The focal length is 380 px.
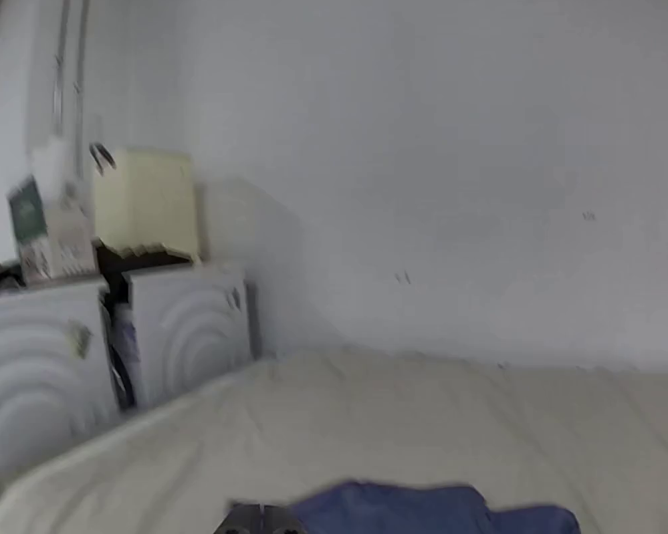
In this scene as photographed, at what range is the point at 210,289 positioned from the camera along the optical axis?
4.149 ft

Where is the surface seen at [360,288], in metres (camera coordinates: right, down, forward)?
(0.096, 0.077, 1.399)

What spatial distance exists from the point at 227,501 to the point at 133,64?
7.655ft

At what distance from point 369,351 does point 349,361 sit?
129 mm

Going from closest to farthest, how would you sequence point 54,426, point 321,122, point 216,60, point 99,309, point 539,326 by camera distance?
point 54,426
point 99,309
point 539,326
point 321,122
point 216,60

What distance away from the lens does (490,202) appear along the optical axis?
3.905 ft

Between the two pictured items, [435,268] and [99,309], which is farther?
[435,268]

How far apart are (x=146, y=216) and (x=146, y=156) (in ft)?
0.798

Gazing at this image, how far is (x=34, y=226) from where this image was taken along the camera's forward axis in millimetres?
778

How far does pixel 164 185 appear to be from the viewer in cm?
141.7

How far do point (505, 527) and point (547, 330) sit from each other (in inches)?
35.21

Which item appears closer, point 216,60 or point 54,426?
point 54,426

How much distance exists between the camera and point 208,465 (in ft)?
1.781

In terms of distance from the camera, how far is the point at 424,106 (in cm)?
125.9

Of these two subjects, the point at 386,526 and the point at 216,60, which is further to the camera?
the point at 216,60

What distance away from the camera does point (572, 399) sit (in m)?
0.749

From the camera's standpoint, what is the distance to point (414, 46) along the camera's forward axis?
49.10 inches

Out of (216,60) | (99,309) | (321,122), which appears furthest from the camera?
(216,60)

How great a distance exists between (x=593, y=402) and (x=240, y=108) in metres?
1.642

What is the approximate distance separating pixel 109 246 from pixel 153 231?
183 mm

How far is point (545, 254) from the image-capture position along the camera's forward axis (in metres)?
1.121

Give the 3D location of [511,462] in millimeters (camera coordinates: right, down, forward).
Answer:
(299, 294, 521)

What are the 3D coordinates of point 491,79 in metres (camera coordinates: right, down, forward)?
(0.544, -0.644, 1.153)
